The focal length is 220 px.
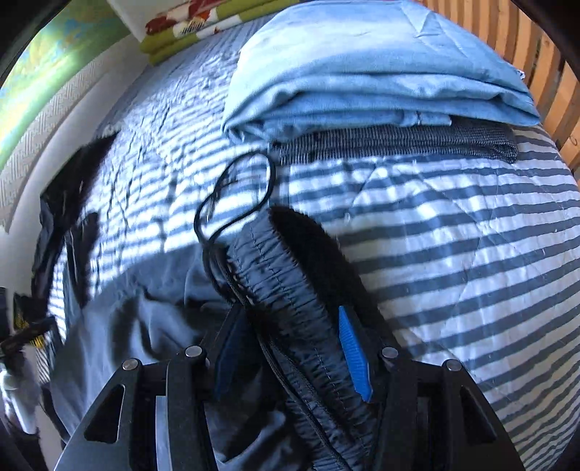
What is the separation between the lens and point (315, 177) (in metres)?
0.186

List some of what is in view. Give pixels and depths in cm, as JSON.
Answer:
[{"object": "gathered elastic waistband", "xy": [290, 290], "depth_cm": 11.3}, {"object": "thin black drawcord", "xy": [236, 192], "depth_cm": 20.8}]

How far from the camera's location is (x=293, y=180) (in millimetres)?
192

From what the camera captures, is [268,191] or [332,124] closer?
[332,124]

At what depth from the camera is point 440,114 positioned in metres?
0.122

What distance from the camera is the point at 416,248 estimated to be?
0.144 metres

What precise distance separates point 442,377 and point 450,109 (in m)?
0.178

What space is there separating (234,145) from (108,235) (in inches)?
9.85

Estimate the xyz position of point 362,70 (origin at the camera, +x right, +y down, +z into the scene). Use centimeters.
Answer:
(5.0, -12.7, 11.2)

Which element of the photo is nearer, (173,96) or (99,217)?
(99,217)

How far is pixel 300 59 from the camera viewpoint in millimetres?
127

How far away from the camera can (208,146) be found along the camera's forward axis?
0.248 m

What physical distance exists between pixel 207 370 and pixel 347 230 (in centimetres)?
13.3

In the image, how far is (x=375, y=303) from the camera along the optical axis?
14.2 centimetres

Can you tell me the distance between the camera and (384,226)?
15.6 centimetres

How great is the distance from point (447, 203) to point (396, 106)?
0.086m

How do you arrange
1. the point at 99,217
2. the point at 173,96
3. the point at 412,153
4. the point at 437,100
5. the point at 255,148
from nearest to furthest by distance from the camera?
1. the point at 437,100
2. the point at 412,153
3. the point at 255,148
4. the point at 99,217
5. the point at 173,96

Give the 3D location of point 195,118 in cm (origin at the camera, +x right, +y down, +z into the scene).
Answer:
(-15.1, -21.3, 28.8)
